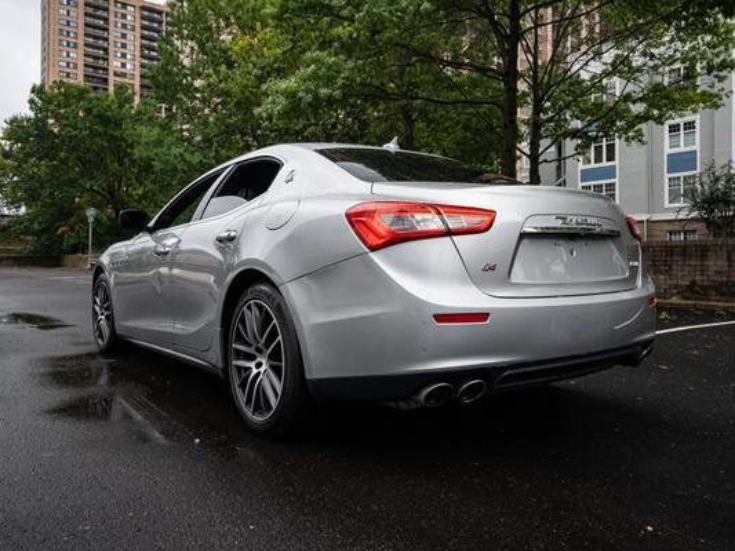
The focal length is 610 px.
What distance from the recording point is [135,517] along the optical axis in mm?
2220

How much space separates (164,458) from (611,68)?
13944 millimetres

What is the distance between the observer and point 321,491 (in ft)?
8.10

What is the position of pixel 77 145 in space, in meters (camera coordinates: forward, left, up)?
(41.85, 19.79, 8.91)

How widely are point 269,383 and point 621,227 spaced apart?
2.04 metres

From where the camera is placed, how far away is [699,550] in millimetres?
1971

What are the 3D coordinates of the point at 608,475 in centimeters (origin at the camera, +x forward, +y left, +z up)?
(263, -105, -87)

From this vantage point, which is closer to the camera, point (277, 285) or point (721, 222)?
point (277, 285)

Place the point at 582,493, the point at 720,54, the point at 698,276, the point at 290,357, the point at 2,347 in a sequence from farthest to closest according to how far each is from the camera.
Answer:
1. the point at 720,54
2. the point at 698,276
3. the point at 2,347
4. the point at 290,357
5. the point at 582,493

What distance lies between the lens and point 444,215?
2636 millimetres

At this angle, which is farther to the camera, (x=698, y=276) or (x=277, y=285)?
(x=698, y=276)

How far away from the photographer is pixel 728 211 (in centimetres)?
2804

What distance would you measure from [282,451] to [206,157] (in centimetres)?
2245

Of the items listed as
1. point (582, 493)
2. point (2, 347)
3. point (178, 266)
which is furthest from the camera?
point (2, 347)

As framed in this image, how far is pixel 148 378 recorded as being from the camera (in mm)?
4639

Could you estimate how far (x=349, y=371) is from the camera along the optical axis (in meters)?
2.66

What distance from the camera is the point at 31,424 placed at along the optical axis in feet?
11.1

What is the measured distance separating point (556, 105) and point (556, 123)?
56cm

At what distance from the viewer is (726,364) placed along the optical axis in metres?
5.32

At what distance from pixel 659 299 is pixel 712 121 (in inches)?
984

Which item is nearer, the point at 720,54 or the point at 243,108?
the point at 720,54

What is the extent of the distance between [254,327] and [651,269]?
1066cm

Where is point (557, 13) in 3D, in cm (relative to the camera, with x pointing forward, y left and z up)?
(1548, -484, 668)
